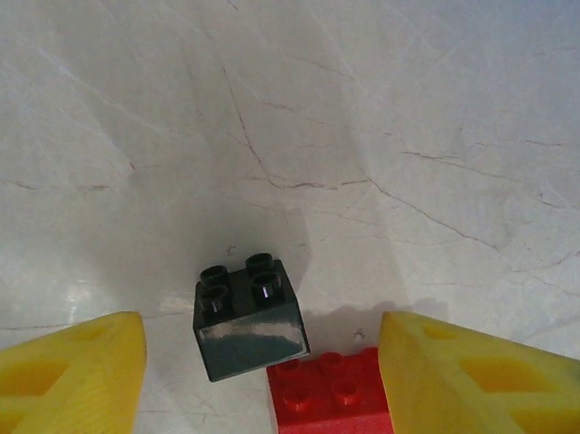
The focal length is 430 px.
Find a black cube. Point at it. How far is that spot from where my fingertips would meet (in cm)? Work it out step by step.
Where the fingertips would meet: at (261, 335), depth ≈ 9.3 cm
Black cube: at (248, 316), depth ≈ 12.7 cm
Ahead = object depth - fingertip depth = 12.7 - 9.3 = 3.4 cm
Right of the fingertips ≈ -0.4 cm
Down from the fingertips ≈ 0.7 cm
Total distance = √(ahead² + right² + down²) = √(3.4² + (-0.4)² + 0.7²) = 3.5 cm
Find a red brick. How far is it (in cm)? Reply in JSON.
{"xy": [334, 391], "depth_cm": 14.1}
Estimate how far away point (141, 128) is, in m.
0.142
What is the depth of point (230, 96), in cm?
14.3
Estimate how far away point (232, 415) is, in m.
0.165
